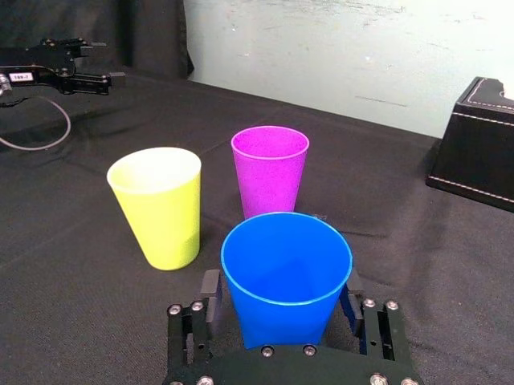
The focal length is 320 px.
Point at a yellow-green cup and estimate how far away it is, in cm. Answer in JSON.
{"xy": [154, 182], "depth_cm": 24.9}
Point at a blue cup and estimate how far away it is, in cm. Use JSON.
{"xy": [286, 261], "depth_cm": 19.1}
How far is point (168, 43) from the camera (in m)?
0.89
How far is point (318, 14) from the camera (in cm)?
73.6
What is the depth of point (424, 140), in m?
0.45
